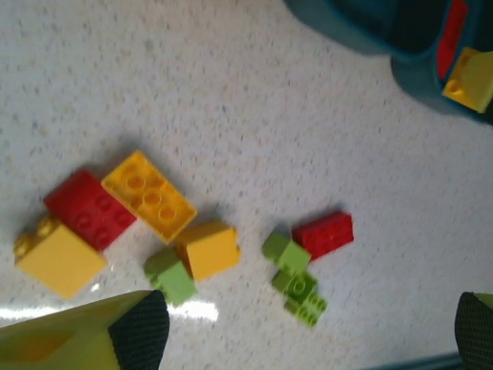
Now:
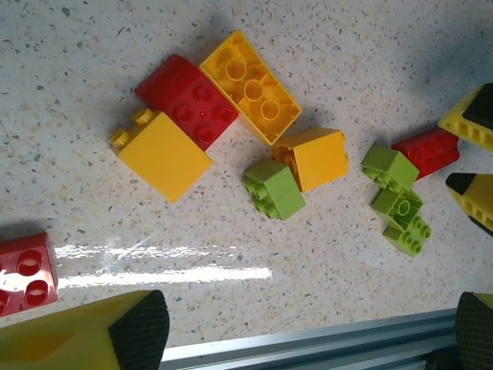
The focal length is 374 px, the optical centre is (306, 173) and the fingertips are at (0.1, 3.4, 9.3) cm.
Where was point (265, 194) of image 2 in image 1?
[158, 285]
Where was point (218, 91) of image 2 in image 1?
[118, 201]
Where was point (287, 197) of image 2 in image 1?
[180, 287]
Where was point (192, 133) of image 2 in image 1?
[91, 238]
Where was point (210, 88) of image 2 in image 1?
[110, 199]
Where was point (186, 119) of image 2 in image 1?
[86, 226]
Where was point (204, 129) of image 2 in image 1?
[103, 234]
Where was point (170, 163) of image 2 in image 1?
[67, 267]
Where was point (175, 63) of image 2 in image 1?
[80, 179]
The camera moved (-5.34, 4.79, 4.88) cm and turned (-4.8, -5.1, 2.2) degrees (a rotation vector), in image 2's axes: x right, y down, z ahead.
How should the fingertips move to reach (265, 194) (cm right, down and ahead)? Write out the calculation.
Same point in image 1: (158, 285)
Lens distortion: small
Corrected for the turn = (158, 285) rotated by (4.8, 5.1, -2.2) degrees = (202, 254)
Parallax in x = 202 - 265 = -63 px
Pixels from centre = 202 - 306 = -104 px
Depth = (focal length * move right - pixels from centre * move ahead) / parallax = (374 * (-5.34) - (-104) * 4.88) / (-63) = (-1997.16 - (-507.52)) / (-63) = -1489.64 / (-63) = 23.6 cm
Right of the camera = (x - centre x) * depth / focal length = (265 - 306) * 23.6 / 374 = -2.6 cm
Down from the camera = (y - centre y) * depth / focal length = (194 - 173) * 23.6 / 374 = 1.3 cm
From the fingertips = (right, down, depth) - fingertips = (-2.6, 1.3, 23.6) - (0.1, 3.4, 9.3) = (-2.7, -2.1, 14.3) cm
Would the fingertips close on that exact spot? no
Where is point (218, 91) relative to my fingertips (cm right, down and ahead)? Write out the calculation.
Same point in image 1: (118, 201)
Lens distortion: small
Corrected for the turn = (118, 201) rotated by (4.8, 5.1, -2.2) degrees = (159, 175)
Parallax in y = 175 - 91 = 84 px
Pixels from centre = 175 - 173 = 2 px
Depth = (focal length * move down - pixels from centre * move ahead) / parallax = (374 * 4.79 - 2 * 4.88) / 84 = (1791.46 - 9.76) / 84 = 1781.7 / 84 = 21.2 cm
Right of the camera = (x - centre x) * depth / focal length = (218 - 306) * 21.2 / 374 = -5.0 cm
Down from the camera = (y - centre y) * depth / focal length = (91 - 173) * 21.2 / 374 = -4.6 cm
From the fingertips = (right, down, depth) - fingertips = (-5.0, -4.6, 21.2) - (0.1, 3.4, 9.3) = (-5.1, -8.0, 11.9) cm
Would the fingertips close on that exact spot? no
